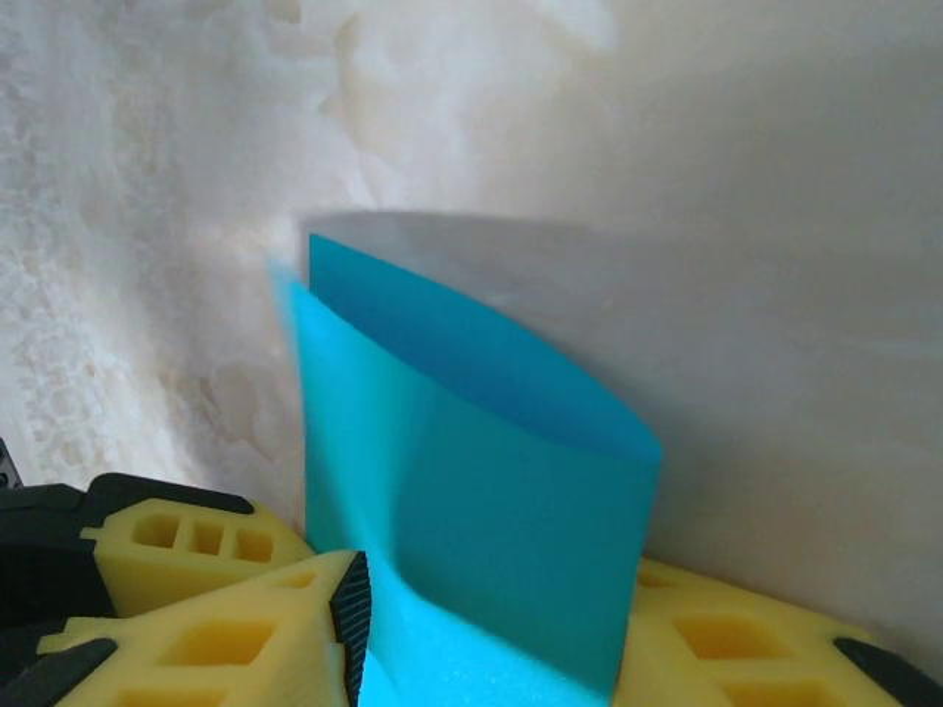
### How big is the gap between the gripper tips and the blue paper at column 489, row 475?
0.8 in

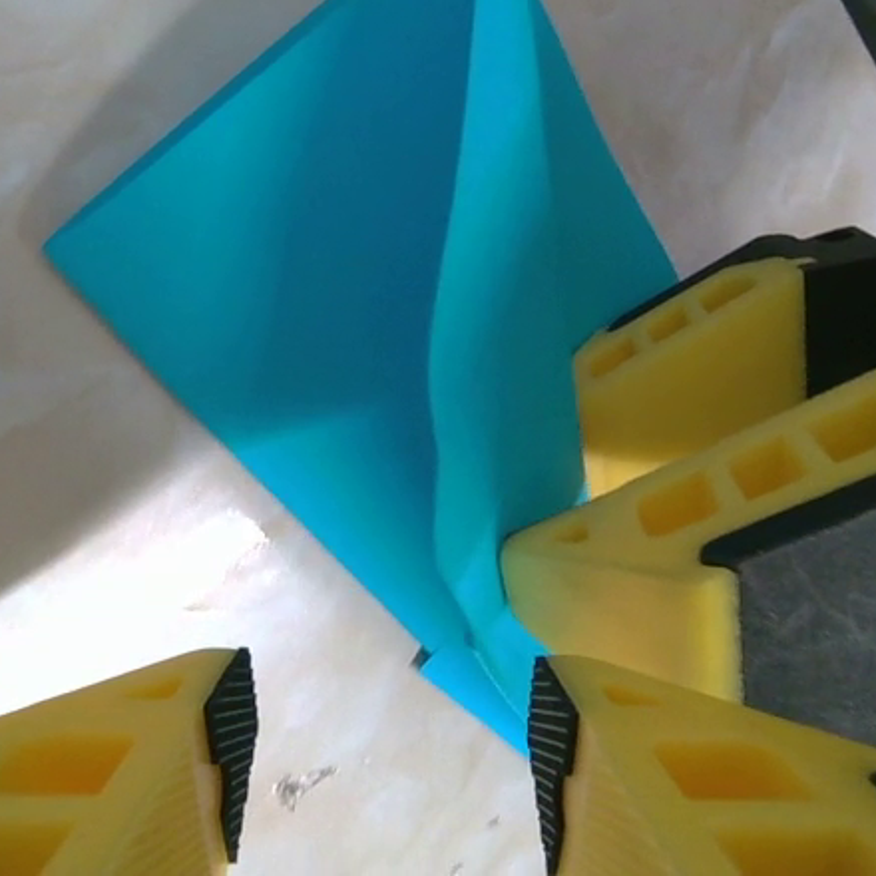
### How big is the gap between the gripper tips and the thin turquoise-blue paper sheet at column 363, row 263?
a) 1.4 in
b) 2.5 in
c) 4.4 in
b

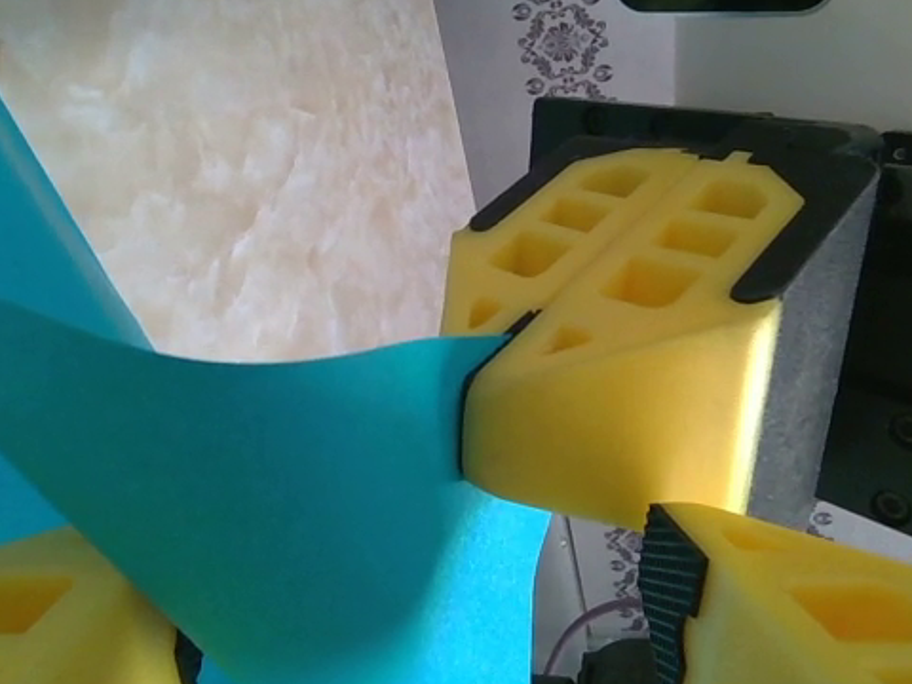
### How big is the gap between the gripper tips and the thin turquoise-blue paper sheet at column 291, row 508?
1.1 in

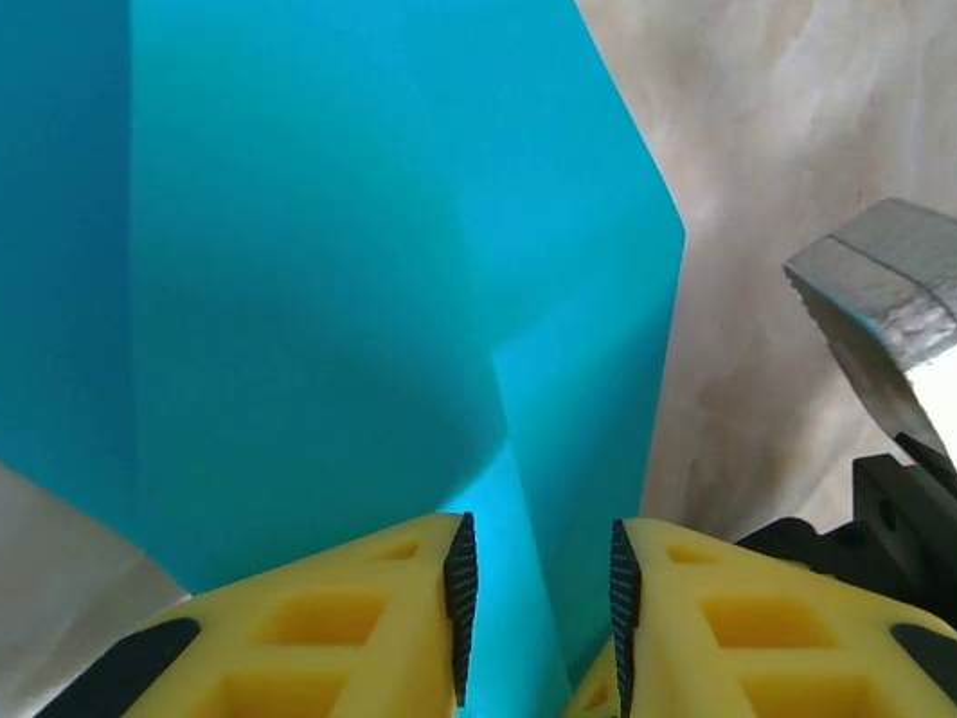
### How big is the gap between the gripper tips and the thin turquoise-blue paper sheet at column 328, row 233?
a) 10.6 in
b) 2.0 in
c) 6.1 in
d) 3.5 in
b

